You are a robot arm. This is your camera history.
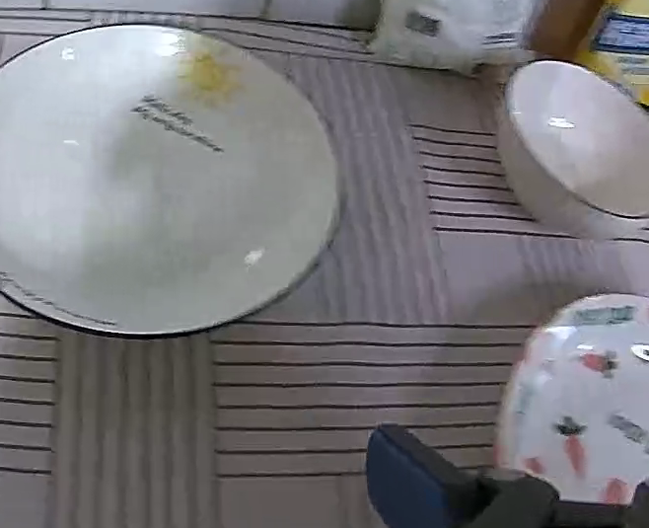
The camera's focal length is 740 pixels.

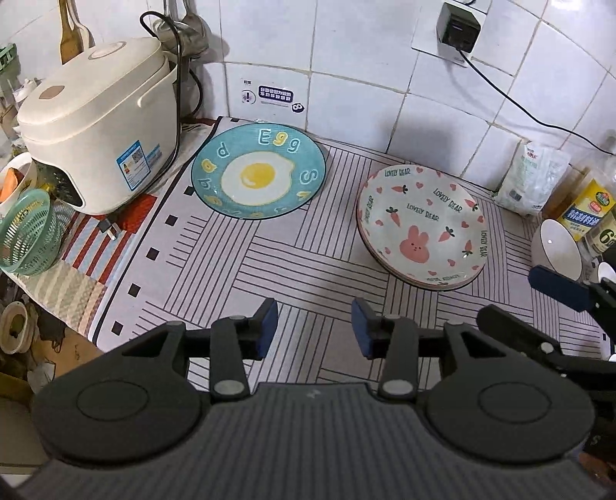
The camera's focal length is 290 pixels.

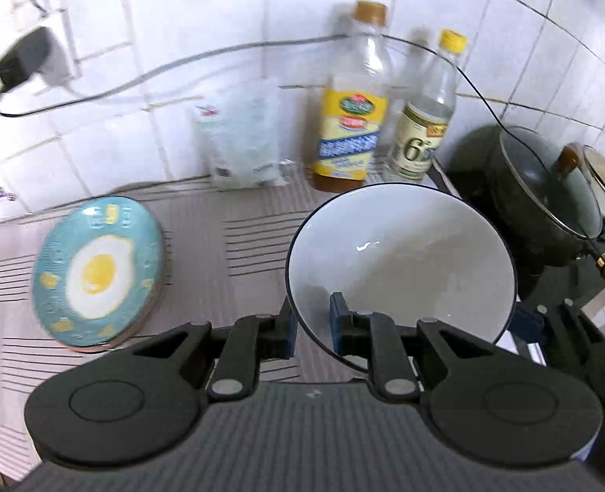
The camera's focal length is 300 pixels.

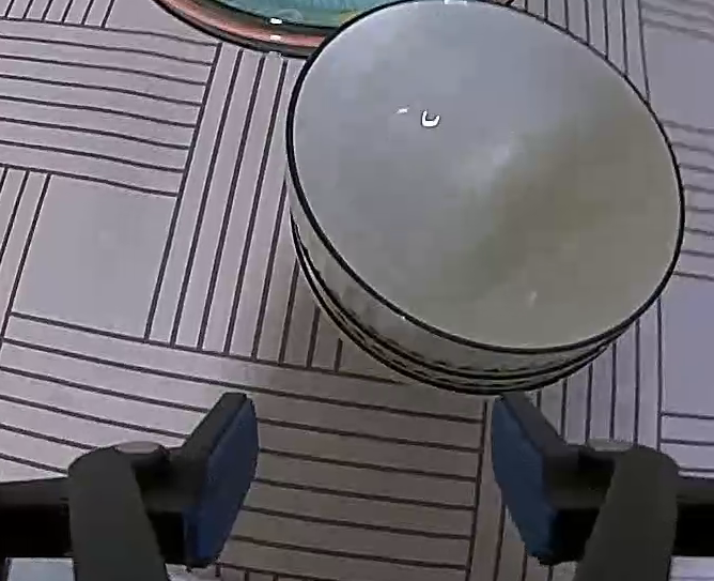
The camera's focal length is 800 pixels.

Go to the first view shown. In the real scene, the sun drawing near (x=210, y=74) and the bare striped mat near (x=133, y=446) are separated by 220 mm, point to point.
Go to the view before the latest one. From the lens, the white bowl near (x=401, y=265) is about 187 mm away.
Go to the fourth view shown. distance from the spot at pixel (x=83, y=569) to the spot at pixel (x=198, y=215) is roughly 250 mm
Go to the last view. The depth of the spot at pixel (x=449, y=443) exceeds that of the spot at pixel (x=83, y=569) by 219 mm.
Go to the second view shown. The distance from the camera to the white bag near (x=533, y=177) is 378 mm.
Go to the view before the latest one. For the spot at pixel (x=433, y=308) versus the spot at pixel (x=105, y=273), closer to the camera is the spot at pixel (x=433, y=308).
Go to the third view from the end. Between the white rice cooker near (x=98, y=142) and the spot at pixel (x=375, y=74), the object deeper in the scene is the spot at pixel (x=375, y=74).
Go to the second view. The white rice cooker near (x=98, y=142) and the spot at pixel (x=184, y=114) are 255 mm apart.
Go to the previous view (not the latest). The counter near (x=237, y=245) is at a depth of 367 mm.
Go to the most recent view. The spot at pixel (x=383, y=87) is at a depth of 241 mm.
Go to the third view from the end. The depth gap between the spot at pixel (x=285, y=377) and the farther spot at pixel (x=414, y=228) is 113 mm.
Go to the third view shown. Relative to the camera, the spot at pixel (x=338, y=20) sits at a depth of 273 mm.
